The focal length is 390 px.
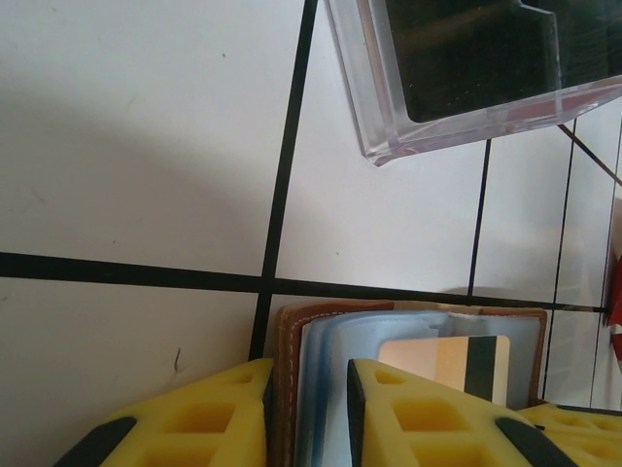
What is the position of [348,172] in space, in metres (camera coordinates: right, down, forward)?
(0.011, -0.018, 0.109)

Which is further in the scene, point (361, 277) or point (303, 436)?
point (361, 277)

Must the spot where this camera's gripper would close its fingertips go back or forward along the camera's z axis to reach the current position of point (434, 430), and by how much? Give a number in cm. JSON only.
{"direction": "back", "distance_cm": 2.3}

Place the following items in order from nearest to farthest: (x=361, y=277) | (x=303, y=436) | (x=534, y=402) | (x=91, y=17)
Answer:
(x=91, y=17) < (x=303, y=436) < (x=361, y=277) < (x=534, y=402)

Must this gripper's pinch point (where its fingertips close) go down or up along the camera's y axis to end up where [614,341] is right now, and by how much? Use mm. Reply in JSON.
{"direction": "down", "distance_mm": 52}

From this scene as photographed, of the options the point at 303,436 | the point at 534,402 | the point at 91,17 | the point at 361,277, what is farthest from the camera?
the point at 534,402

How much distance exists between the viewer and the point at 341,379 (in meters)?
0.096

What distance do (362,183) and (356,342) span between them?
0.045m

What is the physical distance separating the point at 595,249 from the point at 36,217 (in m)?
0.318

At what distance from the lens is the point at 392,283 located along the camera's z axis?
124mm

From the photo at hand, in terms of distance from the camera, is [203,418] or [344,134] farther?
[344,134]

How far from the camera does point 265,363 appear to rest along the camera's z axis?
86 millimetres

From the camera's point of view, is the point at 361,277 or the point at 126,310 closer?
the point at 126,310

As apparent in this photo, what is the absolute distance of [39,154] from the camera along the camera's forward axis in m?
0.063

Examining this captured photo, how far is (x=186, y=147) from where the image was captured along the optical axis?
0.079 meters

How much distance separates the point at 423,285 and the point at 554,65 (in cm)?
7.7

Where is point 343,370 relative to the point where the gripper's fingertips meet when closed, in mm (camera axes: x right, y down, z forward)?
(7, -1, 2)

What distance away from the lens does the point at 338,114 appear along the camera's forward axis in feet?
0.346

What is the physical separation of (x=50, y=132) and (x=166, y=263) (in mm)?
31

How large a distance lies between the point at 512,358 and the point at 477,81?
0.114m

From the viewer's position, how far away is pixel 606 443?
12.3cm

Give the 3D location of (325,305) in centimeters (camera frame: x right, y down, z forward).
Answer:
(0.4, 1.8, 10.1)

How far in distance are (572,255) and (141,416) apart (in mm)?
259

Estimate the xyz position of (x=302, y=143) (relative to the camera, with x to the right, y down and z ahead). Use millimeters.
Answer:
(-2, -24, 98)

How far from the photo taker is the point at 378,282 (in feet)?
0.394

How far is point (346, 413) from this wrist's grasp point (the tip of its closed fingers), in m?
0.014

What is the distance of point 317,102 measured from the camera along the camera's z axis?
100 mm
